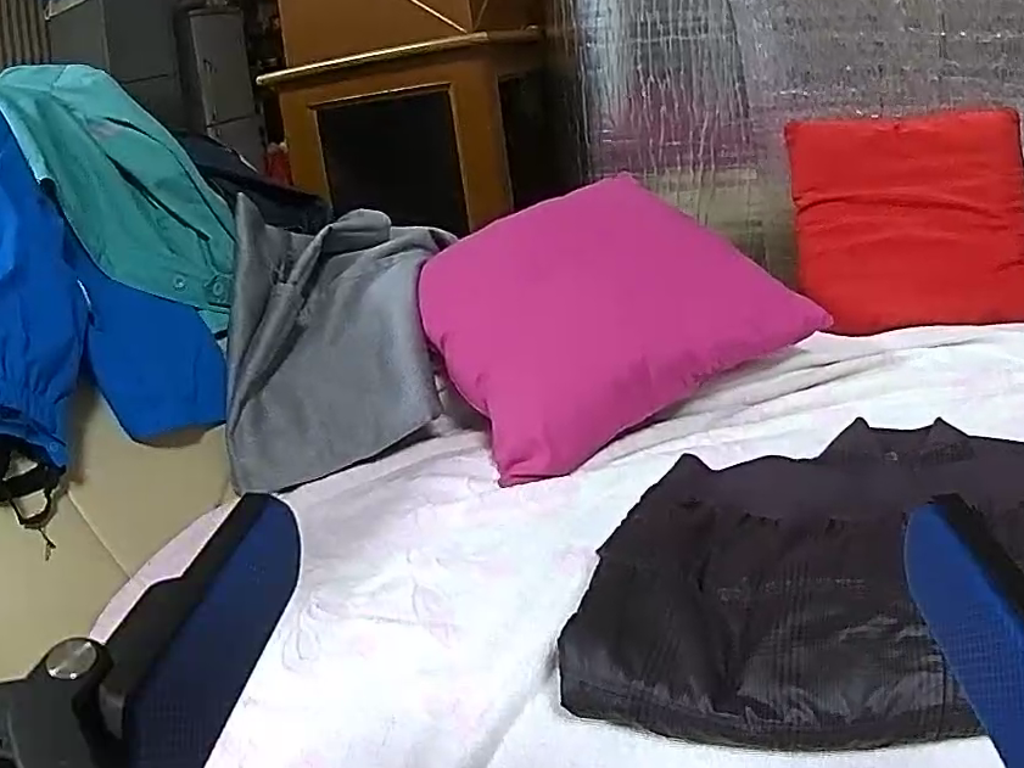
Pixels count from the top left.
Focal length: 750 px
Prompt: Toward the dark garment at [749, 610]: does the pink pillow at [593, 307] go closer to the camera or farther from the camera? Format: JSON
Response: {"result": "closer"}

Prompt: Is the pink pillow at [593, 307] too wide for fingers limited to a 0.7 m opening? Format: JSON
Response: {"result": false}

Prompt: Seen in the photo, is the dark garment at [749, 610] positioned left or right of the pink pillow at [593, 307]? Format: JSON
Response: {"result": "right"}

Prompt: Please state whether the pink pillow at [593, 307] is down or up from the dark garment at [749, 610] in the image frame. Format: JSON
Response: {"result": "up"}

